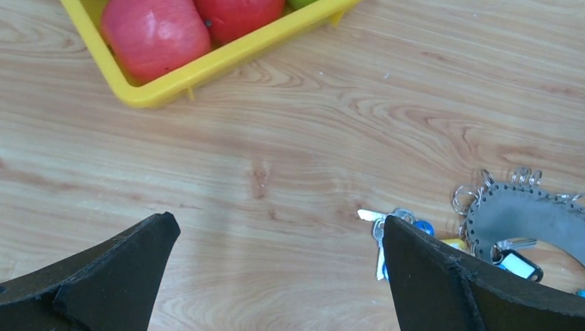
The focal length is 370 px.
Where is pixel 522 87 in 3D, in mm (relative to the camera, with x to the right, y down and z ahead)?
(236, -80, 392)

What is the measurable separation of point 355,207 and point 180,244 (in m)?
0.154

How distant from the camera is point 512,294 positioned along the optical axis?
7.8 cm

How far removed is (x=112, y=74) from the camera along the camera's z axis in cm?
25.4

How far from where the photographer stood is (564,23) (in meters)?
0.418

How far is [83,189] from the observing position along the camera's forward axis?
29.4 cm

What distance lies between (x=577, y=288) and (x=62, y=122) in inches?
19.41

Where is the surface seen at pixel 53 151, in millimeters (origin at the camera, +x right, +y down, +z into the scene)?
(-195, -11, 295)

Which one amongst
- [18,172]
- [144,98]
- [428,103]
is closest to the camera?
[144,98]

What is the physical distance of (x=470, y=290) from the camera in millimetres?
85

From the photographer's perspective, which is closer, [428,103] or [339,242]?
[339,242]

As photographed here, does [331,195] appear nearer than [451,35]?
Yes

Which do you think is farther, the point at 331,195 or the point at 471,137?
the point at 471,137

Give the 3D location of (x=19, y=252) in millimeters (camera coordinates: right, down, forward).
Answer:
(-212, 68, 276)

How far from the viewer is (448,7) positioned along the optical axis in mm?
393

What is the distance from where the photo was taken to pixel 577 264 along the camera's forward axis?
365mm

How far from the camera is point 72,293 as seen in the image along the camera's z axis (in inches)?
2.98

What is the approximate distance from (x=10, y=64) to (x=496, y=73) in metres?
0.451

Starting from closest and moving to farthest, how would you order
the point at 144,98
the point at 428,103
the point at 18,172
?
1. the point at 144,98
2. the point at 18,172
3. the point at 428,103

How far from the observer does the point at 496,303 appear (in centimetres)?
7.5

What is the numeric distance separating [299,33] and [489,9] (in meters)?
0.212

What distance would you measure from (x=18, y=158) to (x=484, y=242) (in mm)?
410

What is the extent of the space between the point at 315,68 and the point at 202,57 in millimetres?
121
